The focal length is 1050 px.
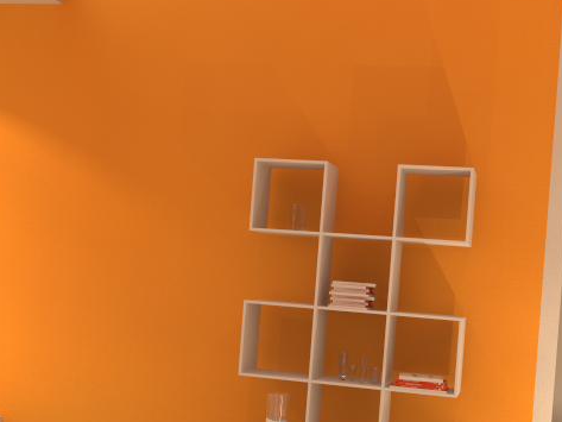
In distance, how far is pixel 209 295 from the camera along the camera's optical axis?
6.24 m

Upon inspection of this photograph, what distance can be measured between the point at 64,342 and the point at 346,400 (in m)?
1.78

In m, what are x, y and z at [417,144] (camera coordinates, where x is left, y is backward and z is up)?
(-0.77, -6.04, 0.37)

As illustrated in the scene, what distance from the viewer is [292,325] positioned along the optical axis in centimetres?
612

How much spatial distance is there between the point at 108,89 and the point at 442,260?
228cm

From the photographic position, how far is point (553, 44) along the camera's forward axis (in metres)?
5.92

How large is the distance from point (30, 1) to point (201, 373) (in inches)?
100

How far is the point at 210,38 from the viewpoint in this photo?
636cm

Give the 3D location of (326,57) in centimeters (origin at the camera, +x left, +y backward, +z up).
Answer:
(-26, -619, 89)

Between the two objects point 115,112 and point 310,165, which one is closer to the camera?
point 310,165

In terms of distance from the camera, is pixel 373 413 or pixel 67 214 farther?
pixel 67 214

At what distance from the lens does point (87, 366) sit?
6.38 meters

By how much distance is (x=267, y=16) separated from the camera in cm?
629

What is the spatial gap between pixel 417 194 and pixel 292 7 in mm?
1324

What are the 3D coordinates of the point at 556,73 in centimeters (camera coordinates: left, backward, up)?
(-150, -590, 75)

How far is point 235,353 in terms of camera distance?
6.18 m

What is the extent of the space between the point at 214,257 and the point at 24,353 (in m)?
1.37

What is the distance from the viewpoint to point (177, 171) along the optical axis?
6.34 meters

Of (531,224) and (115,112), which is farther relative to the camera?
(115,112)

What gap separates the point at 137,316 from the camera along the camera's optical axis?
6.33 metres

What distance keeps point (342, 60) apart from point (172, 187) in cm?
125
